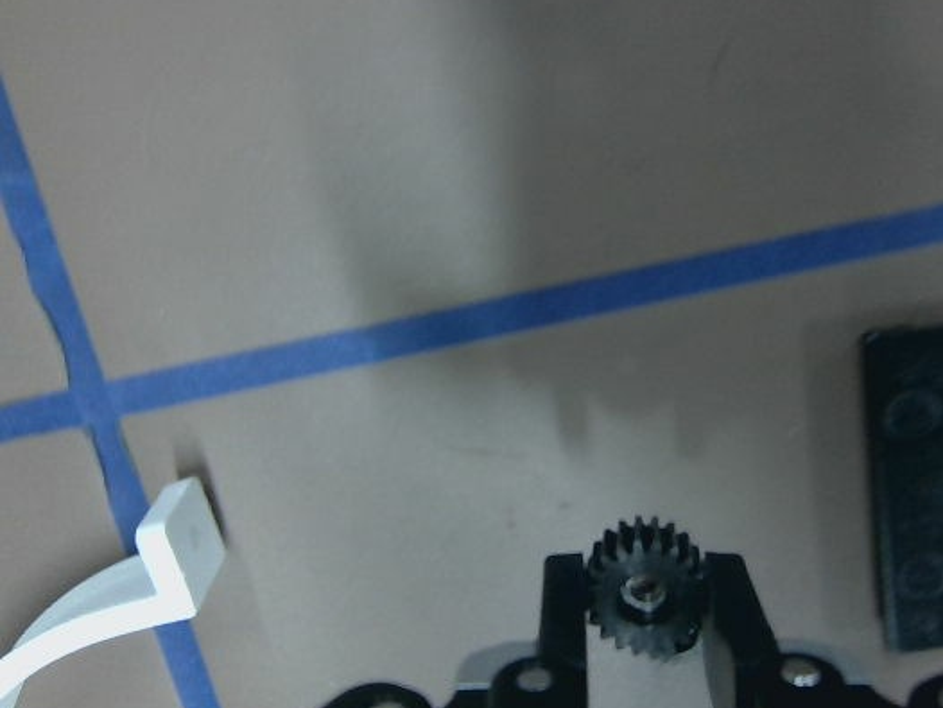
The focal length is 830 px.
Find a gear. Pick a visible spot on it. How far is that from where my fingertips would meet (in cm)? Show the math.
Where the fingertips would meet: at (642, 606), depth: about 16.0 cm
Gear: at (648, 574), depth: about 14.4 cm
Forward = object depth - fingertip depth = 14.4 - 16.0 = -1.6 cm
Right of the fingertips: about 0.0 cm
Down from the fingertips: about -1.1 cm
Straight-line distance = sqrt(forward^2 + right^2 + down^2) = sqrt((-1.6)^2 + 0.0^2 + (-1.1)^2) = 1.9 cm
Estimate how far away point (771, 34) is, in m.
0.198
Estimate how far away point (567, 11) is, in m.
0.196
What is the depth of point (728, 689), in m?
0.115
